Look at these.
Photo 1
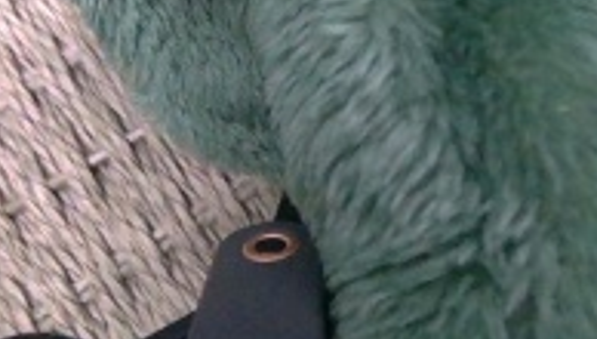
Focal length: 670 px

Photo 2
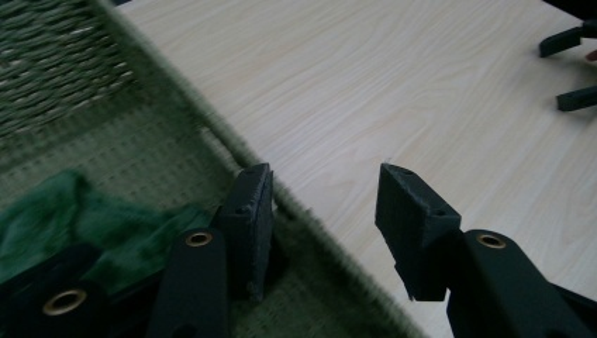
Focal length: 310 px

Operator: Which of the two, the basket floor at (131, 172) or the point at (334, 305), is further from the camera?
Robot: basket floor at (131, 172)
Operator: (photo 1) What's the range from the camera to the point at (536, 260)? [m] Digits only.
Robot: 0.059
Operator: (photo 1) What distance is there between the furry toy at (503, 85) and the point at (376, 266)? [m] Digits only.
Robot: 0.022
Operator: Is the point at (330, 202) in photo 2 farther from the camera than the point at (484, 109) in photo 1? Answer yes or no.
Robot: Yes
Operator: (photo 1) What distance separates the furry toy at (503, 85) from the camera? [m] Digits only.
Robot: 0.061
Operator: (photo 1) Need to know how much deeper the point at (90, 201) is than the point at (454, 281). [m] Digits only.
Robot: 0.109
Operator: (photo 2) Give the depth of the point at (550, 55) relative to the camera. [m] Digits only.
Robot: 0.396
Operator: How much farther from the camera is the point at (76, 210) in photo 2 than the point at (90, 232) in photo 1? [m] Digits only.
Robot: 0.059
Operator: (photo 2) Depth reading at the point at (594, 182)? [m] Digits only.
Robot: 0.302
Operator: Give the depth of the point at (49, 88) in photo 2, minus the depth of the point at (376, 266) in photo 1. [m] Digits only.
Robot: 0.199
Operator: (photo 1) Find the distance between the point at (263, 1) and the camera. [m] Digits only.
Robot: 0.072
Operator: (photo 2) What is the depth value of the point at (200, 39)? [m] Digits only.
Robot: 0.361
